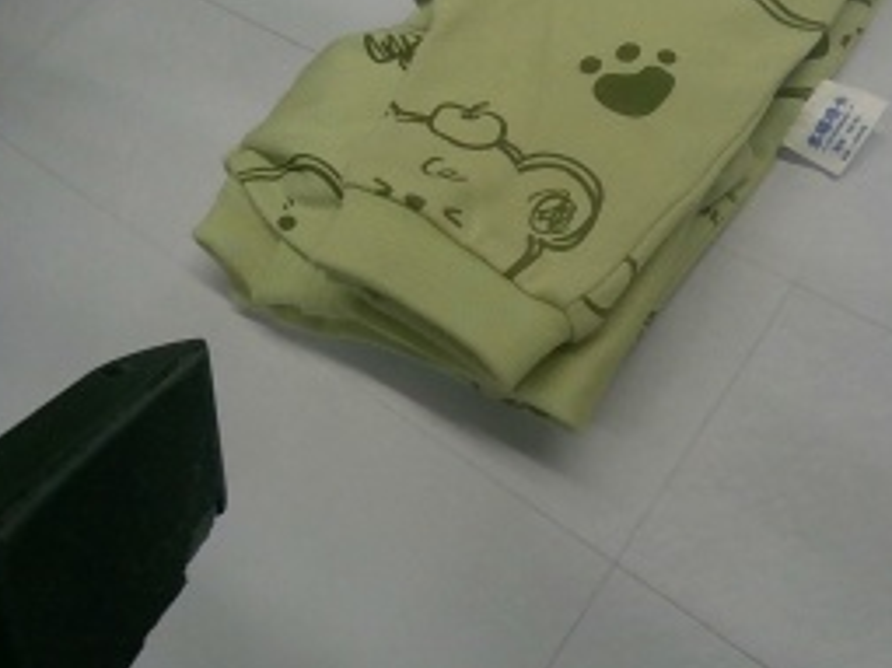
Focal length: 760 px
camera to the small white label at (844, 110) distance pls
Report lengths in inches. 8.8 inches.
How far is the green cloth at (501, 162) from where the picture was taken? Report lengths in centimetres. 20.5 centimetres.
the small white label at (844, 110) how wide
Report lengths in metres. 0.020 metres.
